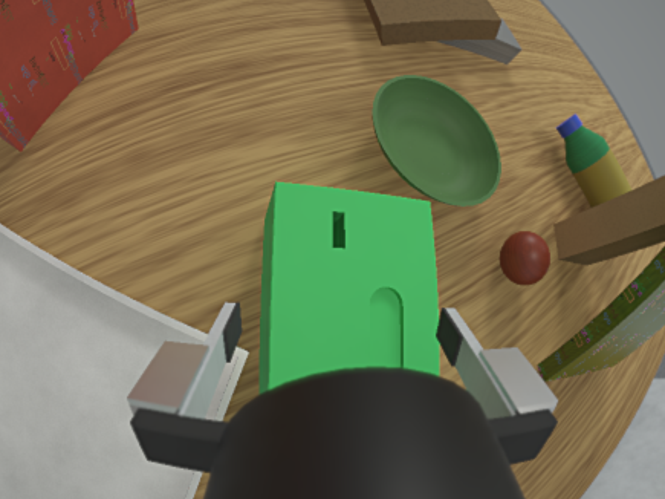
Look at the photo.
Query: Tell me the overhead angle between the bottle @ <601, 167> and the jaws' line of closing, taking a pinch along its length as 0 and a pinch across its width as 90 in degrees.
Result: 52
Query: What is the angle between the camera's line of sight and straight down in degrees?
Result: 22
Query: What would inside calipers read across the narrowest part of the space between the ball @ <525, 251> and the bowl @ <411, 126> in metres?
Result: 0.033
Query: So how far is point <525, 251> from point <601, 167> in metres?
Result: 0.177
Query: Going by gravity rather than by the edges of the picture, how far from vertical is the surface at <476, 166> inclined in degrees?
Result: 49
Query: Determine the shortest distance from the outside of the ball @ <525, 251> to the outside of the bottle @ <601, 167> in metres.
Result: 0.139
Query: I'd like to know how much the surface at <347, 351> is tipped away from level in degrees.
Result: 0
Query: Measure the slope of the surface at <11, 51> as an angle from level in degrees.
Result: 90
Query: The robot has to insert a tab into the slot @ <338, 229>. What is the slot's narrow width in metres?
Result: 0.006
